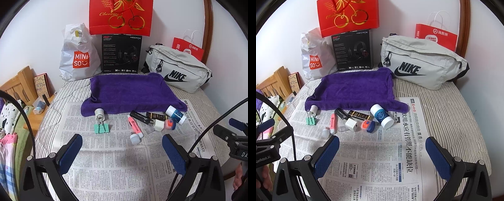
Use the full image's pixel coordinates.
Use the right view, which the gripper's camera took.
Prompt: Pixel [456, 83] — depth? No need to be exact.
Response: approximately 56 cm

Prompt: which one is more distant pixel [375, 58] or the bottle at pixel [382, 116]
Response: pixel [375, 58]

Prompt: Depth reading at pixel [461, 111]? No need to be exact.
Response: approximately 31 cm

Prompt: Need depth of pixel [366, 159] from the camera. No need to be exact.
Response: approximately 21 cm

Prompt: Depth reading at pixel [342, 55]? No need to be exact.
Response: approximately 51 cm

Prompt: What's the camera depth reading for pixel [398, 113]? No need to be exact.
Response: approximately 32 cm

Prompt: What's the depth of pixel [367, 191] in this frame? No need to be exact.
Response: approximately 16 cm

